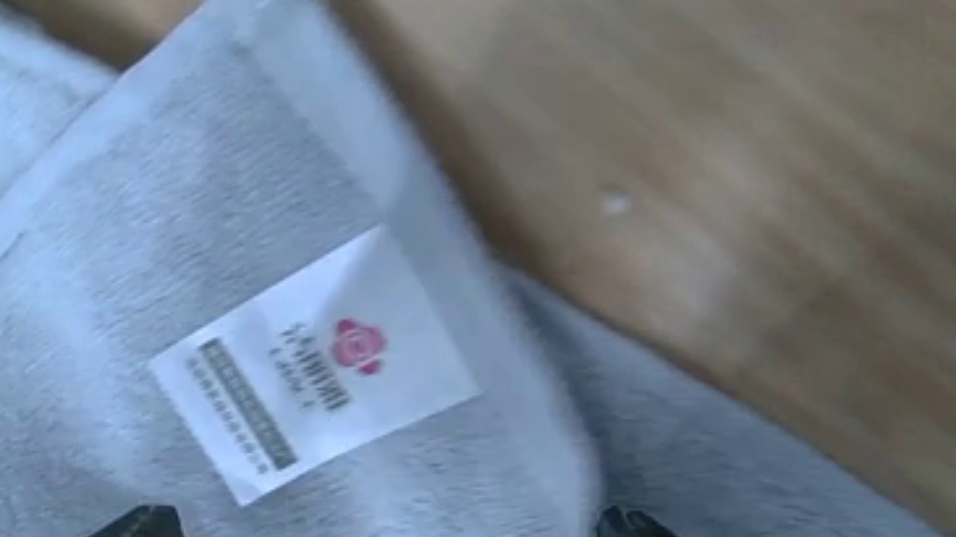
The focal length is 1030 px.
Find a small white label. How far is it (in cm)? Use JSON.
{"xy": [328, 362], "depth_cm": 16.8}
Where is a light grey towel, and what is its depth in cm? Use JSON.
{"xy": [14, 218], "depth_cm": 18.3}
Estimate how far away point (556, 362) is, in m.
0.15
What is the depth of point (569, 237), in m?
0.14
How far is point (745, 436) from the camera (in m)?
0.14
